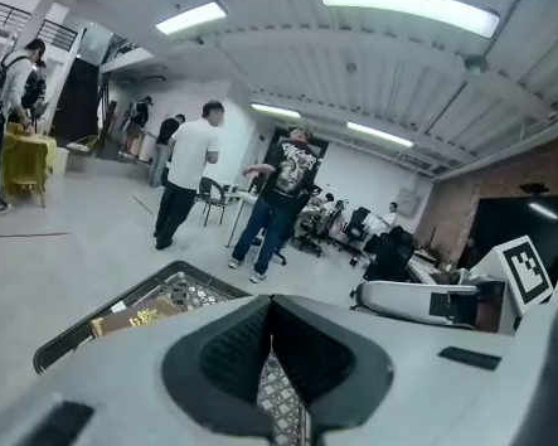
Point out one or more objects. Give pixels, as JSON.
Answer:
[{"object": "mesh table", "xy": [282, 410]}]

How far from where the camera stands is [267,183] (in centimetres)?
179.1

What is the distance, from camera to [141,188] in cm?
308.1

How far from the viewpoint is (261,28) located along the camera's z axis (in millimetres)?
1732

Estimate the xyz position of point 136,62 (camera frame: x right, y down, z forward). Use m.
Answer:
(-3.384, -3.766, 2.887)

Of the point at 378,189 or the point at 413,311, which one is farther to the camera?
the point at 378,189

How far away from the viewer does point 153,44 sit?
224.2cm

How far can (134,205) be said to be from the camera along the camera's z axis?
2359 mm

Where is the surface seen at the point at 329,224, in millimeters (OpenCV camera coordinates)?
(938, 43, 3508)

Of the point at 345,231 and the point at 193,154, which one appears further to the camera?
the point at 345,231

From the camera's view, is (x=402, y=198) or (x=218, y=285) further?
(x=402, y=198)

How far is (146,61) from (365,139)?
5506 millimetres

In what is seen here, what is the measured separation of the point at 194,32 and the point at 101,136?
3.593 m

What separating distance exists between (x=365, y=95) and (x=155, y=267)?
3705 millimetres

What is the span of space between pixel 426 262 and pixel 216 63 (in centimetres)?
508.5

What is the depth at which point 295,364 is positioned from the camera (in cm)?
8.9

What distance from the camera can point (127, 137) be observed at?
3.500 meters

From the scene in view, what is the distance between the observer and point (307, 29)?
1.539 metres
